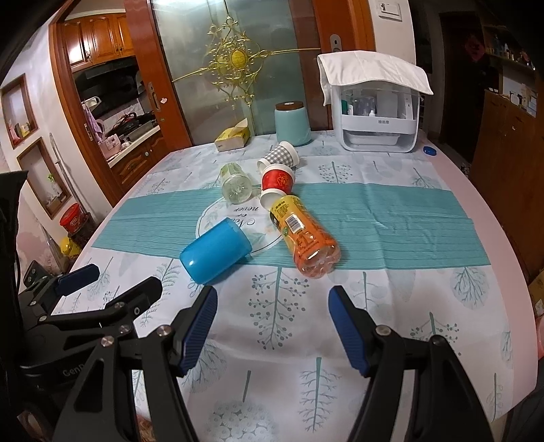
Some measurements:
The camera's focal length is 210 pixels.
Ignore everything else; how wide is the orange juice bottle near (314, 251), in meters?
About 0.054 meters.

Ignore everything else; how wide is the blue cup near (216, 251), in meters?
About 0.063 meters.

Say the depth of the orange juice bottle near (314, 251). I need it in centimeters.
About 25.2 centimeters.

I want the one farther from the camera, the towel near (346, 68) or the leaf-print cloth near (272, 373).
The towel.

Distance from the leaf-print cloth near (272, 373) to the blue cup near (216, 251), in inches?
About 7.2 inches.

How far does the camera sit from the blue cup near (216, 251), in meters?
About 0.291 meters.

